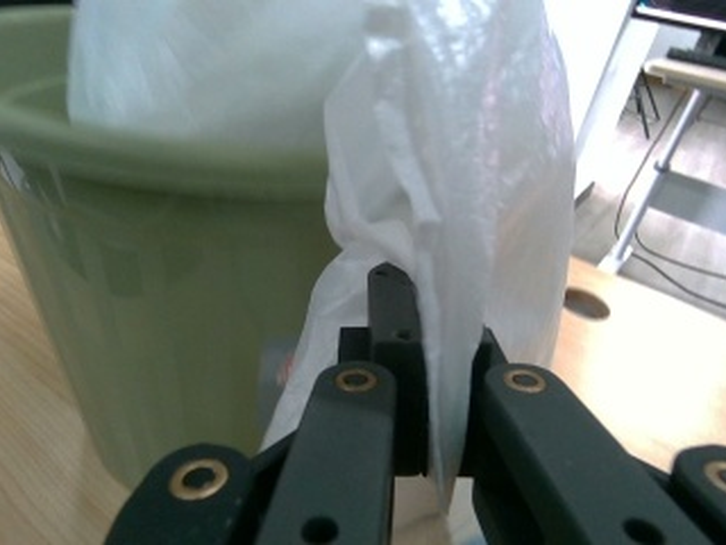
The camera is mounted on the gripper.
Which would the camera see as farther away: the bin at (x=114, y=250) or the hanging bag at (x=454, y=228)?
the bin
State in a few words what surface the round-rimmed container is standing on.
On a light wooden tabletop
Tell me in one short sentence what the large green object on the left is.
It is a green bin.
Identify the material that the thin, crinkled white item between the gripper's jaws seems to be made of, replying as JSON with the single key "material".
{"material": "plastic"}
